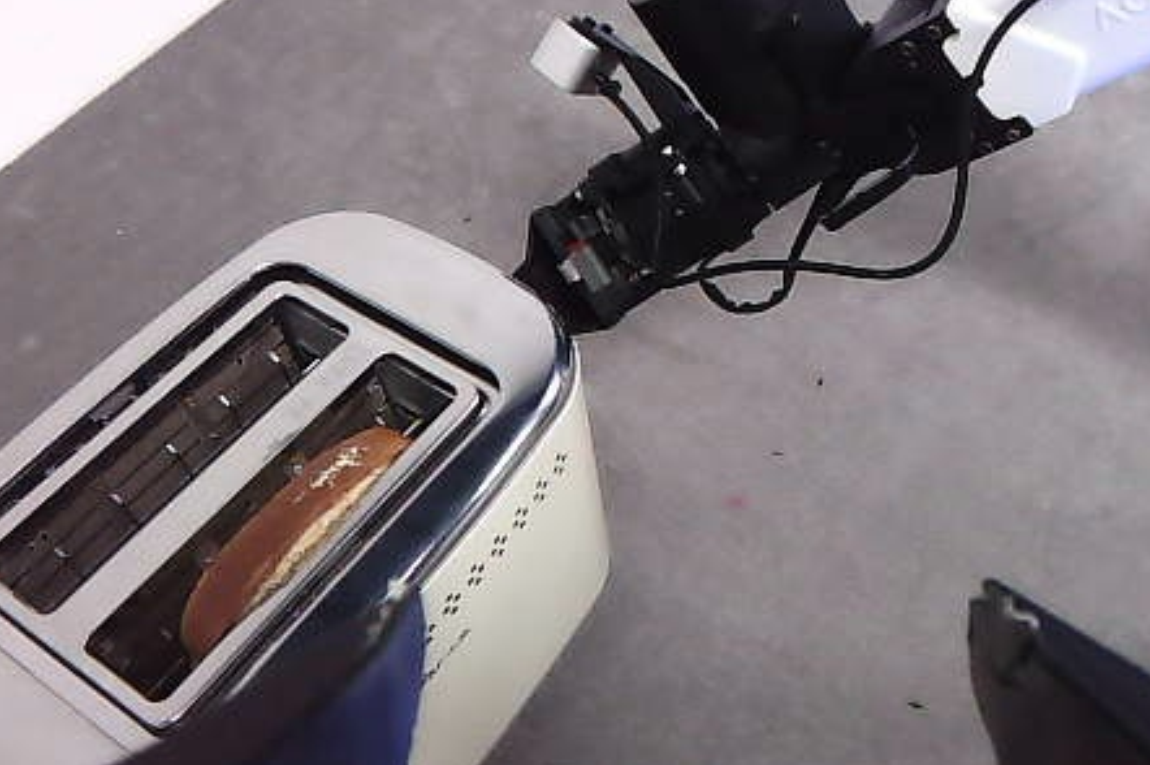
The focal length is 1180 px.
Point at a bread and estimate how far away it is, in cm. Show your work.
Pixel: (300, 516)
Edge pixels: (183, 635), (389, 429)
Span in pixels = sqrt((389 - 183)^2 + (635 - 429)^2) = 291 px
Physical span: about 9.7 cm
Distance = focal length * physical span / span in pixels = 1180 * 9.7 / 291 = 39.3 cm
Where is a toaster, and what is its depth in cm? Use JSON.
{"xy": [22, 657], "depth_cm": 37.1}
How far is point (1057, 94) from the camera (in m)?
0.461
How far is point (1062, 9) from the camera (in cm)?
44.3
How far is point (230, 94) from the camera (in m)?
0.798
